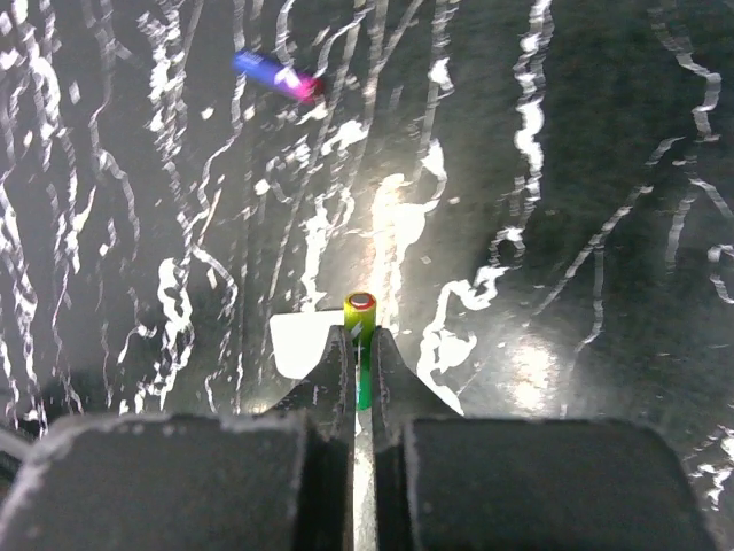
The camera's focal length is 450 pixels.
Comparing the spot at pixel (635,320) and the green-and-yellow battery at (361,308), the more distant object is the spot at pixel (635,320).
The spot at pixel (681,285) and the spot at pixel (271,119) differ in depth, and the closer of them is the spot at pixel (681,285).
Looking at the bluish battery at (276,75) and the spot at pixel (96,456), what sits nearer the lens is the spot at pixel (96,456).
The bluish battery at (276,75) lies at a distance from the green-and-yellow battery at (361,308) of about 13 centimeters.
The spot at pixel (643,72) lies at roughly 15 centimeters from the camera.
